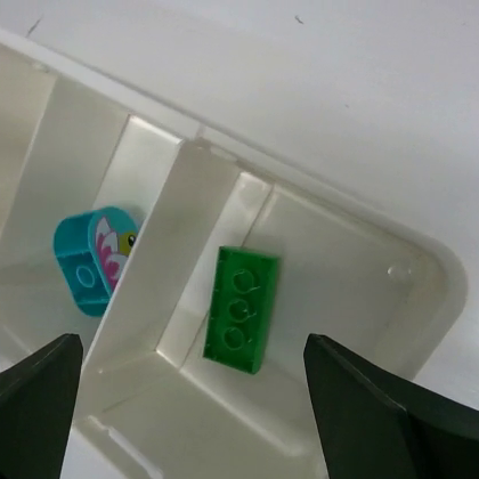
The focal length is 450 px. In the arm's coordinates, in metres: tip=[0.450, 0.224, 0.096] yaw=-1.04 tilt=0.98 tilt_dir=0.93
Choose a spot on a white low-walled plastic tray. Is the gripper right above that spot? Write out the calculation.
White low-walled plastic tray: pixel (41, 139)
Spot straight below the gripper: (292, 321)
Error right in the image ≈ -0.115 m
Error up in the image ≈ 0.098 m
Image right, in the arm's axes = (cos(yaw), sin(yaw)) = (cos(-1.04), sin(-1.04)) = (0.506, -0.862)
Image up, in the arm's axes = (-sin(yaw), cos(yaw)) = (0.862, 0.506)
Move = error right · image right + error up · image up = -0.115 · (0.506, -0.862) + 0.098 · (0.862, 0.506) = (0.026, 0.149) m
Target = tip + move = (0.450, 0.224) + (0.026, 0.149) = (0.476, 0.373) m
Length of the move = √(0.026² + 0.149²) = 0.151 m
Lined up (within 0.02 m)? 0.151 ≥ 0.02, so no
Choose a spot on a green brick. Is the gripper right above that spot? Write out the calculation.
Green brick: pixel (244, 287)
Spot straight below the gripper: (292, 321)
Error right in the image ≈ -0.022 m
Error up in the image ≈ 0.018 m
Image right, in the arm's axes = (cos(yaw), sin(yaw)) = (cos(-1.04), sin(-1.04)) = (0.506, -0.862)
Image up, in the arm's axes = (-sin(yaw), cos(yaw)) = (0.862, 0.506)
Move = error right · image right + error up · image up = -0.022 · (0.506, -0.862) + 0.018 · (0.862, 0.506) = (0.004, 0.028) m
Target = tip + move = (0.450, 0.224) + (0.004, 0.028) = (0.454, 0.252) m
Length of the move = √(0.004² + 0.028²) = 0.028 m
Lined up (within 0.02 m)? 0.028 ≥ 0.02, so no
